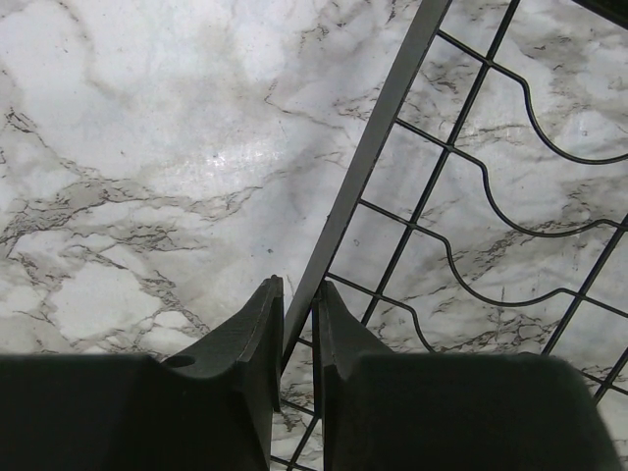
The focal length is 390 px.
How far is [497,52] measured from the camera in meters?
0.17

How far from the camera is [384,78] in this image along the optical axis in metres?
0.17

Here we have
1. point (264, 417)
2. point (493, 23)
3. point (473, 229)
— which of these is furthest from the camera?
point (473, 229)

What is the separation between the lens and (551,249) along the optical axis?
0.640 ft

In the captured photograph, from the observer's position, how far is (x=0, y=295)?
201 mm

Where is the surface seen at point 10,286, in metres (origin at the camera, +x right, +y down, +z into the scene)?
(-0.161, 0.024, 0.200)

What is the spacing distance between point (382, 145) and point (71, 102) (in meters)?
0.14

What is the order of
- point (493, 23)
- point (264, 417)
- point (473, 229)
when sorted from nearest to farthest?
point (264, 417), point (493, 23), point (473, 229)

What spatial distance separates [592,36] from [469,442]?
0.21 metres

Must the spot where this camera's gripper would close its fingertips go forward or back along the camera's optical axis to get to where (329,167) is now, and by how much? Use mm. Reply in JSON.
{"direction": "forward", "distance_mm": 35}

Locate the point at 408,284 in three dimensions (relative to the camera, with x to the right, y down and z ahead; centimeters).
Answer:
(4.7, 2.3, 20.0)

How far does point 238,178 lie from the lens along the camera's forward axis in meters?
0.18

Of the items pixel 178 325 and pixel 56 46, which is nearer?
pixel 56 46

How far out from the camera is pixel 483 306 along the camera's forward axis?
204 millimetres

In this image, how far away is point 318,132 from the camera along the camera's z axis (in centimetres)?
17.9

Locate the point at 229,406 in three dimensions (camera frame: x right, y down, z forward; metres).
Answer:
(-0.013, 0.024, 0.054)

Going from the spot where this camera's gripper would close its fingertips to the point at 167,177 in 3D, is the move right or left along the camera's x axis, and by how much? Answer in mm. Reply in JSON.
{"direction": "left", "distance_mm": 65}

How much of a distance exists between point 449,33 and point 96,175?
17.6cm

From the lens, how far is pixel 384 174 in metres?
0.18

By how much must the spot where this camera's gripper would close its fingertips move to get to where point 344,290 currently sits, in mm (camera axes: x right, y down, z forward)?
(21, 8, 52)

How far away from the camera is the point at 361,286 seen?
20.1 cm

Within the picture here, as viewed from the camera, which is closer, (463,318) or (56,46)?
(56,46)

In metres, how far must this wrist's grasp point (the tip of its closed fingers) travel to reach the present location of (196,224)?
0.07

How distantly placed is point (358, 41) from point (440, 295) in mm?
130

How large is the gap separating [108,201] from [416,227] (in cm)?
15.3

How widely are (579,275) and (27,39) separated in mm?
287
